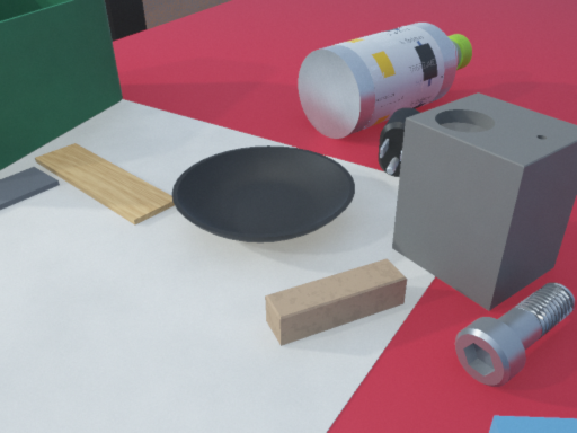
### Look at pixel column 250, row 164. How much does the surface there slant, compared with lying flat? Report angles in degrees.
approx. 42°

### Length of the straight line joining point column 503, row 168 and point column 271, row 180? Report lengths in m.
approx. 0.162 m

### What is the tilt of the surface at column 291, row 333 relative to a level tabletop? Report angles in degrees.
approx. 90°

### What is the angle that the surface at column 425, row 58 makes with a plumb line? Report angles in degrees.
approx. 33°

